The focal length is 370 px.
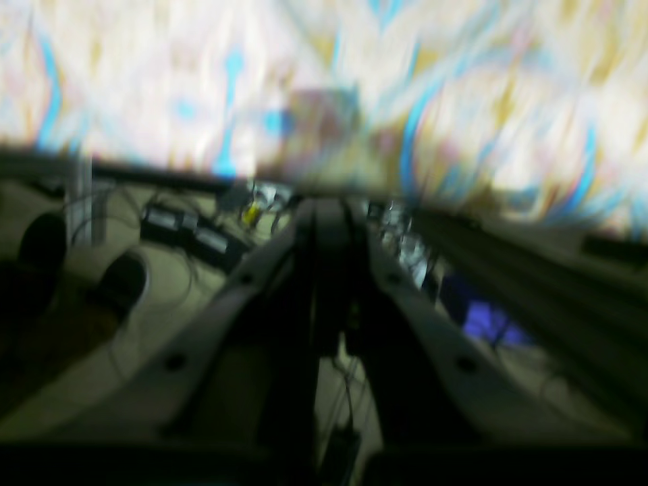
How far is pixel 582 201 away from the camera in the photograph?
0.545 feet

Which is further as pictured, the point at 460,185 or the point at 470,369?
the point at 460,185

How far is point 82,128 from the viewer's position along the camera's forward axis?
182 millimetres

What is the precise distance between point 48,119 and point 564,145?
24.5 cm

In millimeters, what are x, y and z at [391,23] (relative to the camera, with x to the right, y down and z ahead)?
(29, -95, 159)

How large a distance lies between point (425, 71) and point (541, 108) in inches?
2.12

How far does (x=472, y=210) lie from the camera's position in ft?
0.576

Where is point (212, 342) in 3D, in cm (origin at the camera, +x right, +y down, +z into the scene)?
(-2.0, 1.8, 6.7)

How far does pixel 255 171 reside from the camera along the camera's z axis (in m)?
0.178

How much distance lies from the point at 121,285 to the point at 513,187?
104.4cm

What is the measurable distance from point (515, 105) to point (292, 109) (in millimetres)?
99

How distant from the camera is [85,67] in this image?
6.93 inches

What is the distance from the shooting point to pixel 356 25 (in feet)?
0.525

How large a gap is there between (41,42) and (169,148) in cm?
7.9

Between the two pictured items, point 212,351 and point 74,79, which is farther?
point 74,79

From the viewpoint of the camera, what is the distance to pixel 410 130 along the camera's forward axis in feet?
0.545

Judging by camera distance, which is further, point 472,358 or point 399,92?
point 399,92

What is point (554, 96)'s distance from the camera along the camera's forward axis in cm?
15.9

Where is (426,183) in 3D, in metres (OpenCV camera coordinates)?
(0.047, -0.028, 0.170)

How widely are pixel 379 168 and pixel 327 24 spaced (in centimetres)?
6.6

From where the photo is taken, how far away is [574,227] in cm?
18.0
